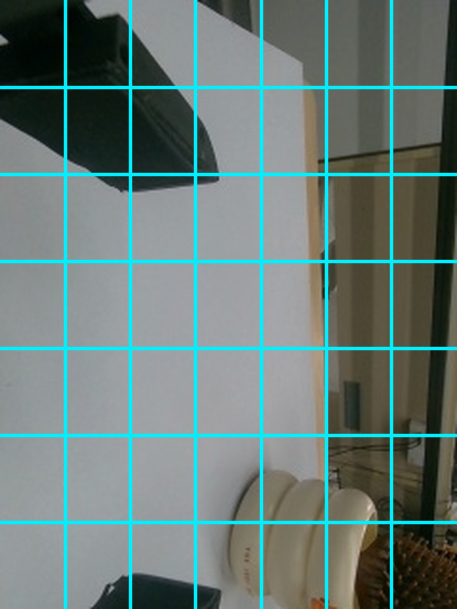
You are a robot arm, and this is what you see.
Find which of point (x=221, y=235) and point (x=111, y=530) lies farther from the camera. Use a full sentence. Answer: Given point (x=221, y=235) and point (x=111, y=530), the farther one from the lens is point (x=221, y=235).
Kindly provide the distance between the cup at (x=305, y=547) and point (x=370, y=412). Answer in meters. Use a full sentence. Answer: The distance separating the cup at (x=305, y=547) and point (x=370, y=412) is roughly 1.382 m.
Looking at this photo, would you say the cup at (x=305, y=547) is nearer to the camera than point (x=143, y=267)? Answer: No.
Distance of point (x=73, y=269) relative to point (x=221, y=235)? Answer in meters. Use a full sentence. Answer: The actual distance between point (x=221, y=235) and point (x=73, y=269) is close to 0.127 m.
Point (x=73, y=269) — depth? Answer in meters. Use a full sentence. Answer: From where the picture was taken, point (x=73, y=269) is about 0.186 m away.
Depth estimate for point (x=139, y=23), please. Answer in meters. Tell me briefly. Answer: The picture puts point (x=139, y=23) at a depth of 0.218 m.
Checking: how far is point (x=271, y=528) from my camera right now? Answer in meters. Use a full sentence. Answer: From the viewpoint of this photo, point (x=271, y=528) is 0.305 m away.
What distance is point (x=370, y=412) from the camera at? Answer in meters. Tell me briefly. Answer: By my estimate, point (x=370, y=412) is 1.559 m from the camera.
